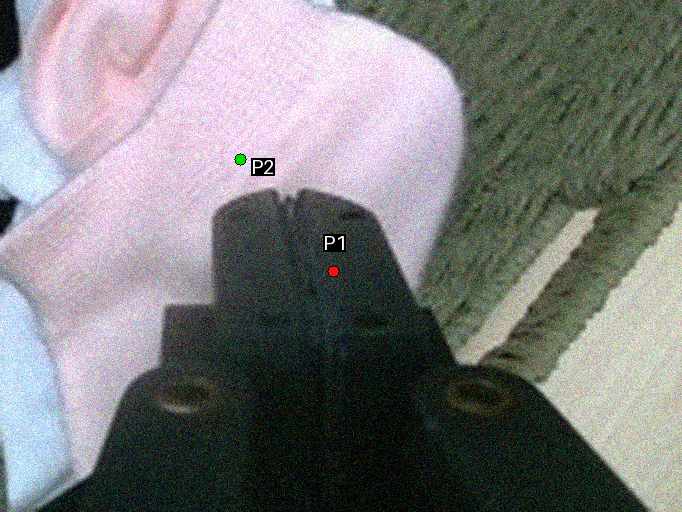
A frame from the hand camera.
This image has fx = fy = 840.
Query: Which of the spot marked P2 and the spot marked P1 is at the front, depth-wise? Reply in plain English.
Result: The nearer one is the spot marked P1.
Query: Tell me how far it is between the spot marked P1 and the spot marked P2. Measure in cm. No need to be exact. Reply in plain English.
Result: It's about 5 cm.
